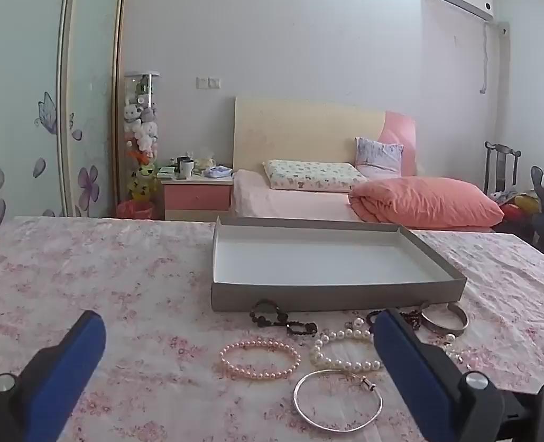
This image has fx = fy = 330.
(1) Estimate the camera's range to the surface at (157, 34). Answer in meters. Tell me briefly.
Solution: Around 1.99 m.
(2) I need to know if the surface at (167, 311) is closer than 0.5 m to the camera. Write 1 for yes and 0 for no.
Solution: 1
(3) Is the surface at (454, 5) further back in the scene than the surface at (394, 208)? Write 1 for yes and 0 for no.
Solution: 1
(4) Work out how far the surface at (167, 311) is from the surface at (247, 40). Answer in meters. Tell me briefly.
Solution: 2.29 m
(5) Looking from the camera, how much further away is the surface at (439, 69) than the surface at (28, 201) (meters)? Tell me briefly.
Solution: 1.34 m, approximately.
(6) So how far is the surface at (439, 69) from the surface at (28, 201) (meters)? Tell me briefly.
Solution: Close to 3.13 m.
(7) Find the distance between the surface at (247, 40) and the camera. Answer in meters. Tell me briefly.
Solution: Somewhere near 2.12 m.
